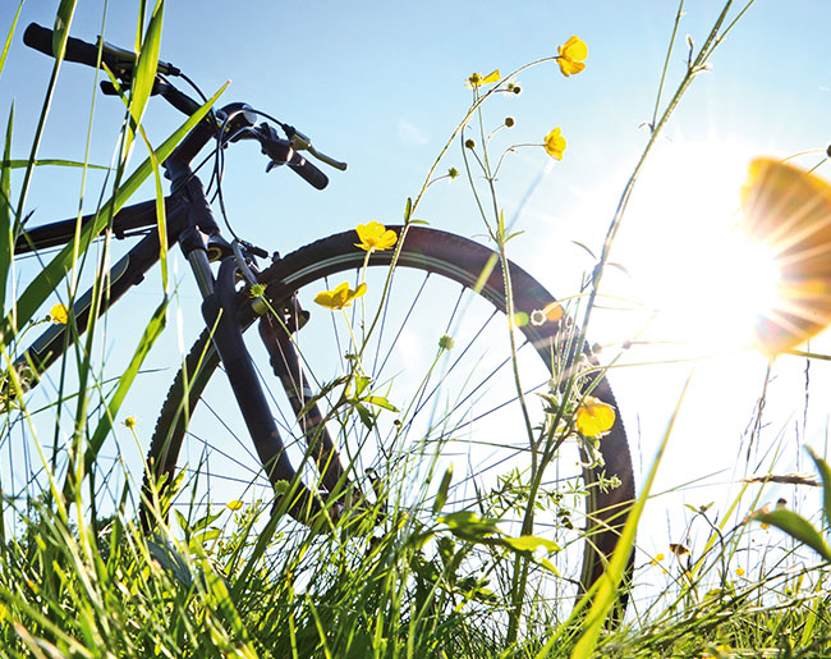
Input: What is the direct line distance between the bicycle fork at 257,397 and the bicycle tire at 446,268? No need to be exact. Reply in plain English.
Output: Looks like 1 foot.
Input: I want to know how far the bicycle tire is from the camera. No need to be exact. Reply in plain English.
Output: About 4 feet.
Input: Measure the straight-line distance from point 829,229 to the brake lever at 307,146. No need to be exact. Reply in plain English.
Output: Just about 3 feet.
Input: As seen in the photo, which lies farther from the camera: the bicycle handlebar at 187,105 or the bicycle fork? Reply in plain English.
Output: The bicycle handlebar, by depth.
